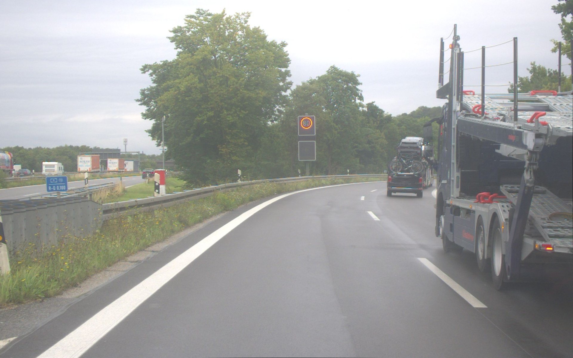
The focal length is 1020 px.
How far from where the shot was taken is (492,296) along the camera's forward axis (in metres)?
12.3

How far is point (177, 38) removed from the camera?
5345 cm

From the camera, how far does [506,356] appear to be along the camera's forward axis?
8530 mm

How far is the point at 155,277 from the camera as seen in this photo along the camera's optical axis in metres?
13.7

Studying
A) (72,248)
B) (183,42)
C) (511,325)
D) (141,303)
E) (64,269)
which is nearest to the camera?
(511,325)

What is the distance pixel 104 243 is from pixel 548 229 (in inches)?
299

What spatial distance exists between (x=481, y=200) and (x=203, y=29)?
118 feet

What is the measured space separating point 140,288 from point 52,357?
4419 millimetres

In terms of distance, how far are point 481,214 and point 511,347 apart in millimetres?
5395

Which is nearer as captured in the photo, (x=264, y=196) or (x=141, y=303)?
(x=141, y=303)

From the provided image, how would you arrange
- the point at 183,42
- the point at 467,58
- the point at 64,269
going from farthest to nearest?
the point at 183,42, the point at 467,58, the point at 64,269

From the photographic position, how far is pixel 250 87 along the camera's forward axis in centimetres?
4947

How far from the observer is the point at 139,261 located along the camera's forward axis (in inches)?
619

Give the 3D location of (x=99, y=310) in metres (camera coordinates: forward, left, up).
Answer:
(10.50, 1.90, -1.38)

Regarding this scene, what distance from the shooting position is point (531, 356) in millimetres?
8483

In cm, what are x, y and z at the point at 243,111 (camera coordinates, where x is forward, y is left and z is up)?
(5021, 203, 314)

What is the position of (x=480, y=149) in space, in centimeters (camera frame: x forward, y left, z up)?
(1628, -313, 40)

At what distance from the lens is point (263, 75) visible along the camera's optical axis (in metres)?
51.3

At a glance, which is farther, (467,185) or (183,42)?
(183,42)

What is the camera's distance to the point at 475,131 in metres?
15.4

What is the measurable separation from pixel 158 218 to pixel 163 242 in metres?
1.57

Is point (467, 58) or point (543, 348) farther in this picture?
point (467, 58)

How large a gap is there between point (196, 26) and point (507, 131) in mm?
38889
